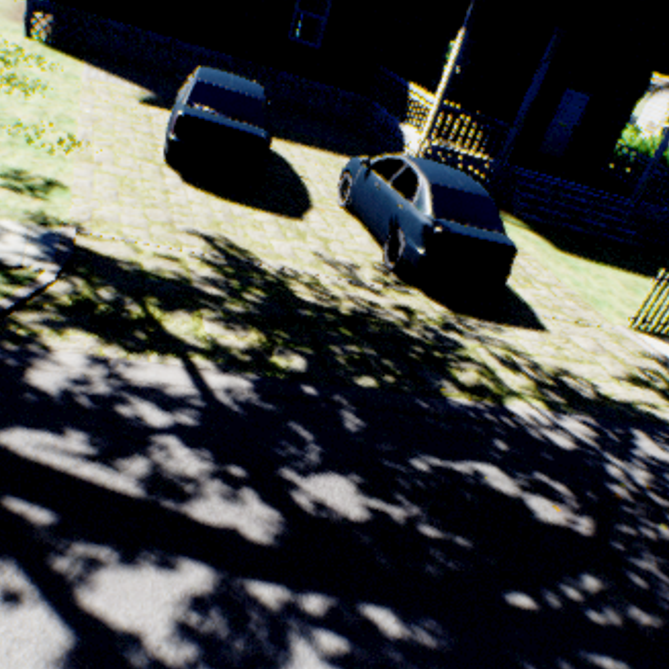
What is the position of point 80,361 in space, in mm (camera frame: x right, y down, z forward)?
(-2513, 290, 6437)

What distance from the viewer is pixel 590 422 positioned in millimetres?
8808

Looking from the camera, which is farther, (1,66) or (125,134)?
(1,66)

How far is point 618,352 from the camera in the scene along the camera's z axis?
37.9 feet

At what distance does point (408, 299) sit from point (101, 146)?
21.6 feet

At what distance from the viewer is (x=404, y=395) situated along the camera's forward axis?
25.7 ft

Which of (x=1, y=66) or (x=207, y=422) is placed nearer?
(x=207, y=422)

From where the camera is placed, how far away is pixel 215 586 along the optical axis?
452 cm

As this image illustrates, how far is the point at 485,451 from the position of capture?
7337 mm

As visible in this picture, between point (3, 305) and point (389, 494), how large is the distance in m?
4.36

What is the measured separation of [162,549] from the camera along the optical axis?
15.3 ft

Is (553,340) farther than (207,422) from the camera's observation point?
Yes

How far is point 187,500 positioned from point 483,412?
423 centimetres

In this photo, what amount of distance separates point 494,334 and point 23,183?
295 inches

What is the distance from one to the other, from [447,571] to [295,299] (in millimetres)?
4830

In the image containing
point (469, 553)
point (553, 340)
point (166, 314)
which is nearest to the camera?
point (469, 553)

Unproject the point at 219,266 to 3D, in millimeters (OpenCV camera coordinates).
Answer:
(-1647, -913, 9504)

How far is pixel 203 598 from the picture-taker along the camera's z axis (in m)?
4.40

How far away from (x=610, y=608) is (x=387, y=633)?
233cm

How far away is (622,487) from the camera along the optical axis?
757 cm

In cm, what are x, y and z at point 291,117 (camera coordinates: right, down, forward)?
(-136, -656, 2116)

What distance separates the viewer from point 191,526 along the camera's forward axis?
495 centimetres

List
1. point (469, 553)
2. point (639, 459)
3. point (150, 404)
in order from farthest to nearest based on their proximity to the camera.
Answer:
point (639, 459), point (150, 404), point (469, 553)
